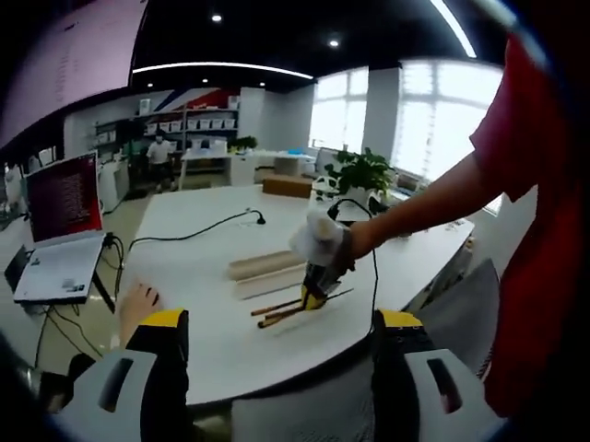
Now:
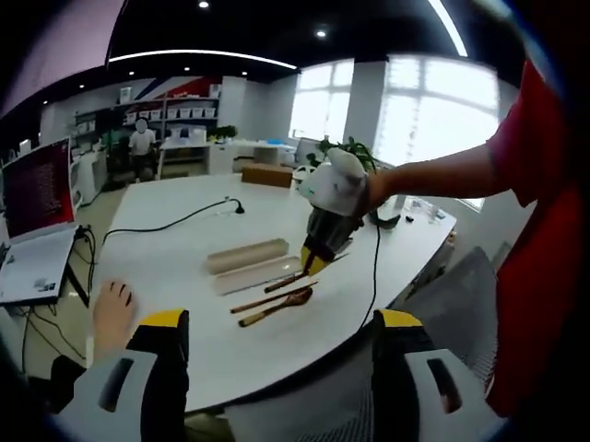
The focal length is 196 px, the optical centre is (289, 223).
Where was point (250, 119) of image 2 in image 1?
[269, 129]
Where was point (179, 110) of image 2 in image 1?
[199, 121]
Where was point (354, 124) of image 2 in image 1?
[372, 133]
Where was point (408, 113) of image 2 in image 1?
[424, 120]
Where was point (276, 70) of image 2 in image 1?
[292, 80]
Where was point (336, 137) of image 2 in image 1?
[355, 147]
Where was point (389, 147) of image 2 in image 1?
[407, 155]
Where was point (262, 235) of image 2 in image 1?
[281, 244]
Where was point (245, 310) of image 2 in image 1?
[263, 313]
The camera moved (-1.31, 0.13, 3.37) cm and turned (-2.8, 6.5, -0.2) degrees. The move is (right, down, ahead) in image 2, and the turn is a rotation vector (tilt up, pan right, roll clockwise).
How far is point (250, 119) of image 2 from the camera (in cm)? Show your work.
Same point in image 1: (269, 129)
Lens distortion: too large to triangulate
Depth by eye ≈ 529.1 cm
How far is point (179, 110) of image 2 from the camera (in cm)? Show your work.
Same point in image 1: (199, 121)
Lens distortion: too large to triangulate
Depth by eye ≈ 413.7 cm
